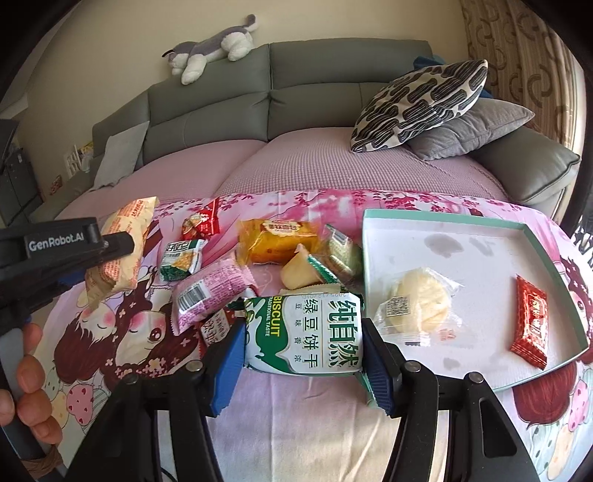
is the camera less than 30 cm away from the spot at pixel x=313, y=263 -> Yes
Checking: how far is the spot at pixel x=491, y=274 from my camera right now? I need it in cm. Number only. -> 21.1
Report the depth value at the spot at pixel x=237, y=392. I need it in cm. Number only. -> 16.7
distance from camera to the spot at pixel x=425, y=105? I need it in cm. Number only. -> 35.5
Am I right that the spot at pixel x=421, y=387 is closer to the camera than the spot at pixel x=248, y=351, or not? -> Yes
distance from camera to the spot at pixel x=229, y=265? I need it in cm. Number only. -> 23.1
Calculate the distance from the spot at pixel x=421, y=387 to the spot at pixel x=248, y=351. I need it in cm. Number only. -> 8.0
